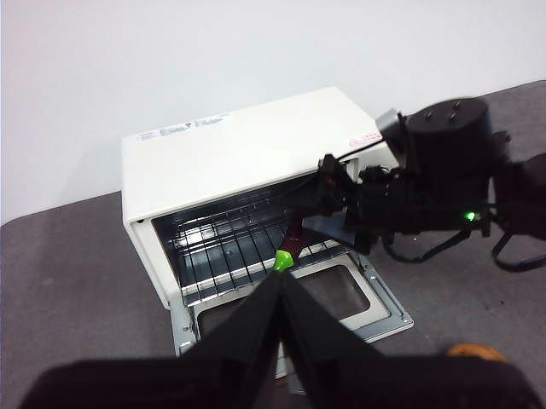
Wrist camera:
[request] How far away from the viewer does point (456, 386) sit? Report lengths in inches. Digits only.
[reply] 2.0
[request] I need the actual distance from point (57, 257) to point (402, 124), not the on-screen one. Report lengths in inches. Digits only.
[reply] 25.3
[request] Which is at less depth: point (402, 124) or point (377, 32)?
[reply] point (402, 124)
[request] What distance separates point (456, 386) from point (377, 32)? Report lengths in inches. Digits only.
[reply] 34.1
